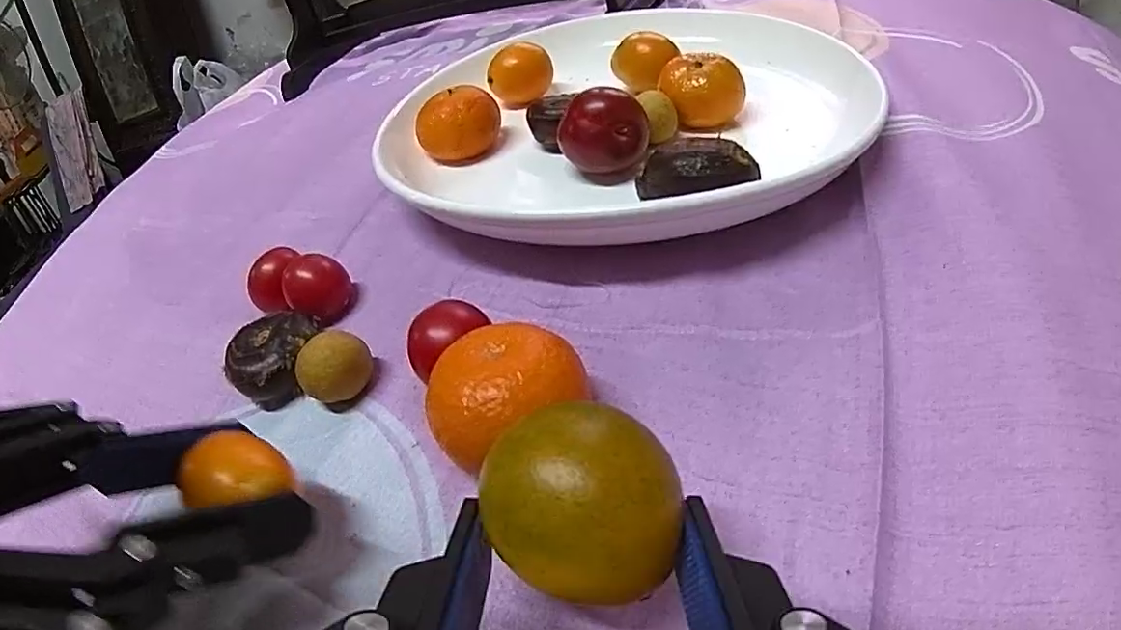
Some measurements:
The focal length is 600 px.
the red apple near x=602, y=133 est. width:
0.038 m
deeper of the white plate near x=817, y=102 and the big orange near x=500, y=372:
The white plate
